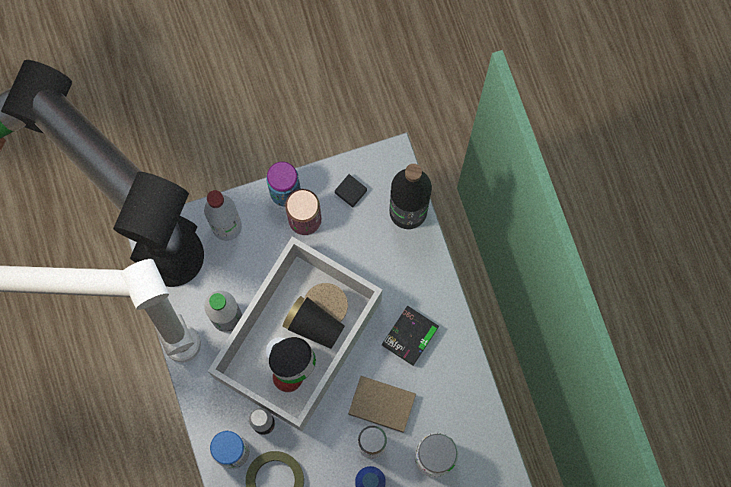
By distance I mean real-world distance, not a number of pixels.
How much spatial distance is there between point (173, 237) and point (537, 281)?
2.532 ft

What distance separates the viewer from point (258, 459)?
267.9cm

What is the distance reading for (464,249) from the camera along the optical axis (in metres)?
3.490

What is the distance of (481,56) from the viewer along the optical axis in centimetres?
359.6

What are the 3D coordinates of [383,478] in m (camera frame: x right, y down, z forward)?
(0.033, 0.435, 2.608)

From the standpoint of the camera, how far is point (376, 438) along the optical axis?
2.579 metres

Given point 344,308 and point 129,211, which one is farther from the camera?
point 344,308

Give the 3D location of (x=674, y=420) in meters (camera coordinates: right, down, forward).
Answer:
(0.746, 0.428, 3.402)

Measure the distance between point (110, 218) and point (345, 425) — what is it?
1.072 metres

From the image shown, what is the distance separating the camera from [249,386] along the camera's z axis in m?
2.729

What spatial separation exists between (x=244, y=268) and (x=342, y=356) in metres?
0.294

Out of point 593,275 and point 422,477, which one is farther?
point 593,275

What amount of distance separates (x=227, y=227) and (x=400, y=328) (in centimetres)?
38.6

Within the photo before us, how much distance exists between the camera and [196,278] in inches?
109.33

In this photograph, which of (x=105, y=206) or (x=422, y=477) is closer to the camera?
(x=422, y=477)

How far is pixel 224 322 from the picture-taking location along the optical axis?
8.637ft

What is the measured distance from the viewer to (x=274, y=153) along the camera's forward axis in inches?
139.40

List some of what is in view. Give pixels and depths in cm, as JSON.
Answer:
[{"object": "jar", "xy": [436, 455], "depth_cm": 258.8}, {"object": "can", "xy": [303, 211], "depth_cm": 268.0}]
